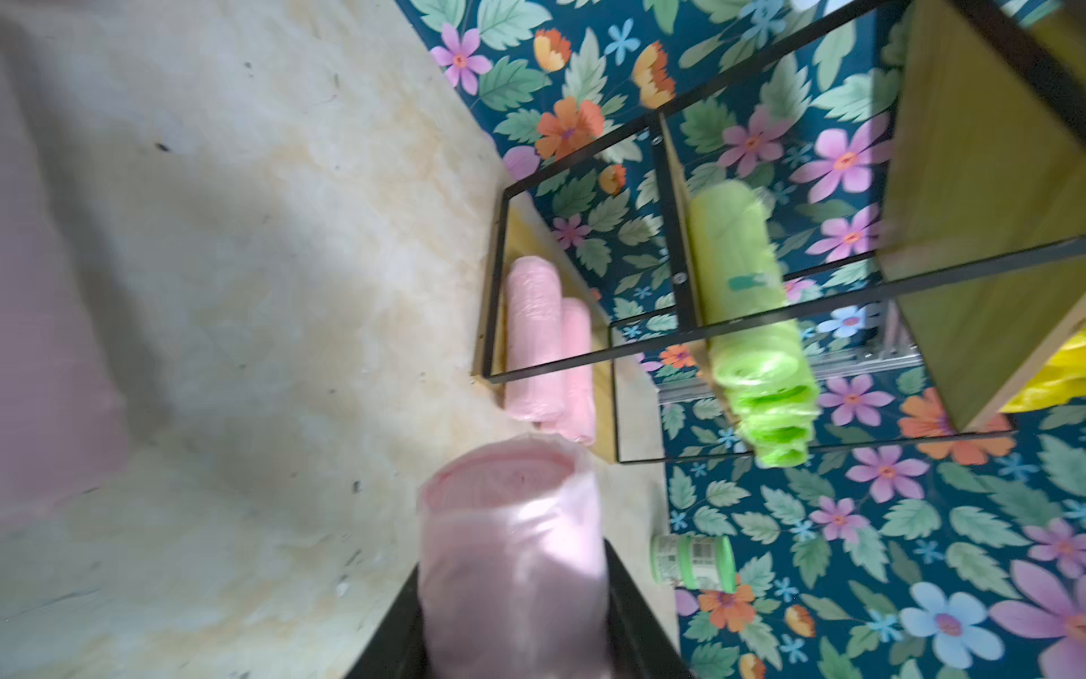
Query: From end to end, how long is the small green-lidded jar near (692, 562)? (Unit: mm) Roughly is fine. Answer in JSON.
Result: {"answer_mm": 116}
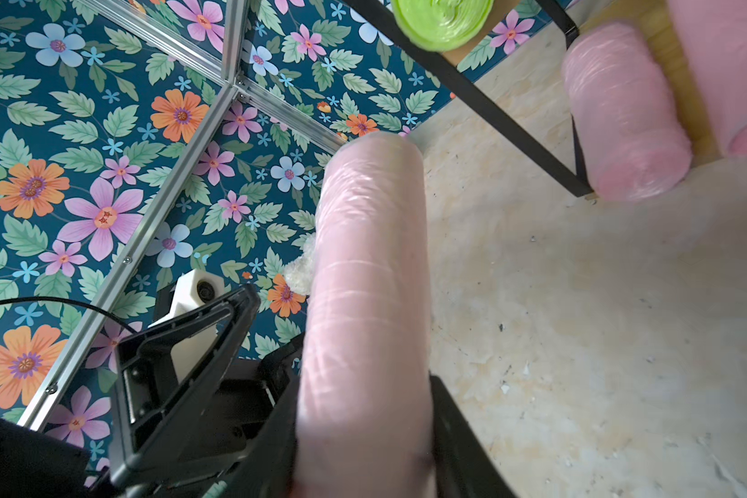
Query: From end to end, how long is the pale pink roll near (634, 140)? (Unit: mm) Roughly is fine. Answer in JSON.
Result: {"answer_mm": 133}
